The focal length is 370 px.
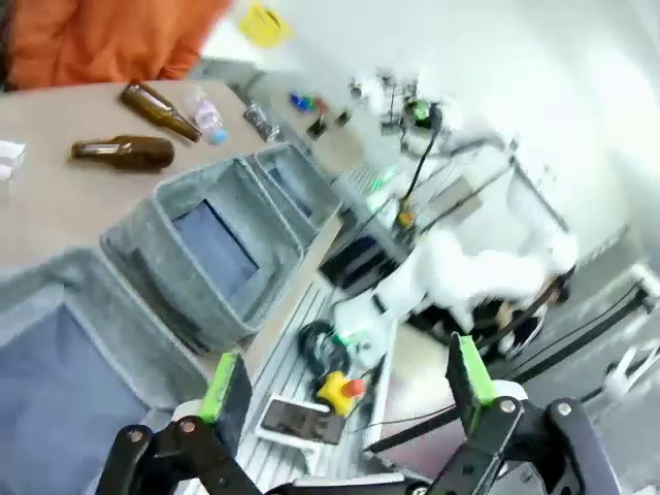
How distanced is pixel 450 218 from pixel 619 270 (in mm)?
2233

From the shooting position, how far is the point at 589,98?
95.19 inches

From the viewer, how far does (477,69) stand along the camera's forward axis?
288.0 cm

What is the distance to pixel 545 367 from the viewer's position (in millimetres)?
539

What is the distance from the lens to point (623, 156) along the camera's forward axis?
244.3 centimetres

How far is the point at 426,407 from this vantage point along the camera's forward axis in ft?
3.196

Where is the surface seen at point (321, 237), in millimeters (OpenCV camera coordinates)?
(-27, -43, 972)

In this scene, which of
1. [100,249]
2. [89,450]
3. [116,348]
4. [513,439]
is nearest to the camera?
[513,439]

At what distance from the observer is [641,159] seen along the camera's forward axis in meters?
2.155

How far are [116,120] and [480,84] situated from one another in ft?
10.488

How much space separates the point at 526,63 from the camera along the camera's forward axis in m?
2.729

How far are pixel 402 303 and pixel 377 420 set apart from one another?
0.306m

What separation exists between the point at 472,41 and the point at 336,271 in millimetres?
2377

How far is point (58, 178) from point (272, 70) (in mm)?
1807

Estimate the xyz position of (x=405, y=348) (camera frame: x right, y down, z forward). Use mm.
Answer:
(241, 305, 1170)

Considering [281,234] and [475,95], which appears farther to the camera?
[475,95]

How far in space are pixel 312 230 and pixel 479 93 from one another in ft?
9.693

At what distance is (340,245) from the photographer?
2197 mm

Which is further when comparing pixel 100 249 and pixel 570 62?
pixel 570 62

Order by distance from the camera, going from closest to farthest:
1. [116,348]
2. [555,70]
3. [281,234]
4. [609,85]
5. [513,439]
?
[513,439]
[116,348]
[281,234]
[609,85]
[555,70]

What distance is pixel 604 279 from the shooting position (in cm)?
323.6

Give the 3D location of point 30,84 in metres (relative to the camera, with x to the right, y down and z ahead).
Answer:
(-0.594, -0.336, 0.503)

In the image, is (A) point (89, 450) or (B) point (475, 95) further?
(B) point (475, 95)
